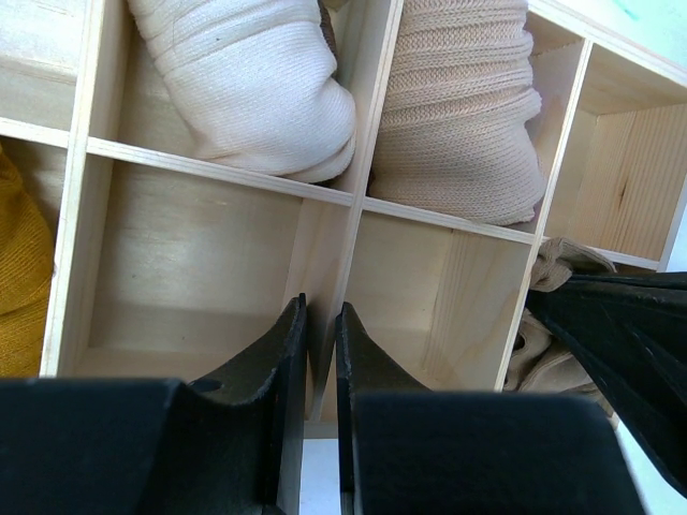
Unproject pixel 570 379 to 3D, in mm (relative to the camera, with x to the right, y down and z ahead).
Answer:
(97, 50, 176)

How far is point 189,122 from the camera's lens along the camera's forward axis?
4.99 inches

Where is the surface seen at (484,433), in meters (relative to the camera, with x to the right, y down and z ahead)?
(0.011, 0.014, 0.032)

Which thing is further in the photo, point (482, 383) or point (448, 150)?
point (482, 383)

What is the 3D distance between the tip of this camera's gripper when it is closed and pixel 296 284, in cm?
2.2

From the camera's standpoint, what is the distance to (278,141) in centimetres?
12.1

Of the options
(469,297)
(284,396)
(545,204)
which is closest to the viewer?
(284,396)

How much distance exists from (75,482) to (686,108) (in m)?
0.244

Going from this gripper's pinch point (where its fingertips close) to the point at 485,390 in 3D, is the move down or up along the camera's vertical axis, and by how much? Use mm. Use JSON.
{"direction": "down", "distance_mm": 35}

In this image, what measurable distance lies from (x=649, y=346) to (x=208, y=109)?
0.509ft

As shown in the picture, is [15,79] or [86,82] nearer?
[86,82]

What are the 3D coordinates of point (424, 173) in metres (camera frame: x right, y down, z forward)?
(0.029, -0.030, 0.146)

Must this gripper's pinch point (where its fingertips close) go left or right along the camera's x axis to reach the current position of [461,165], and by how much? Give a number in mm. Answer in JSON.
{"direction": "right", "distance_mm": 46}

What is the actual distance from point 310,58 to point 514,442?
0.114 m

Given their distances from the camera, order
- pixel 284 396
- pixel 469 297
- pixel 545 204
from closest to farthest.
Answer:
pixel 284 396, pixel 545 204, pixel 469 297

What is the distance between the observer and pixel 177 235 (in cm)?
15.9

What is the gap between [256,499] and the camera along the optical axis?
5.4 centimetres

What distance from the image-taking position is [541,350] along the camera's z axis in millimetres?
179

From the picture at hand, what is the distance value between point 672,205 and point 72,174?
0.229m

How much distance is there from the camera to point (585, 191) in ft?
0.730

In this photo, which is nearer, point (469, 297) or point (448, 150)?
point (448, 150)

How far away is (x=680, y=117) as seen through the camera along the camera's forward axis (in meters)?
0.185

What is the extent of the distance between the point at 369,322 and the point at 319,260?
0.062m

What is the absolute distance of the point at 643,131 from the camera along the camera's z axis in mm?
197

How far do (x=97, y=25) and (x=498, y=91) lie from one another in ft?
0.380

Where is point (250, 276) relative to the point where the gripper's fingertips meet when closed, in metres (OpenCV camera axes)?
(-0.031, -0.011, 0.021)

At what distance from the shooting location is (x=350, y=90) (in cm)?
13.9
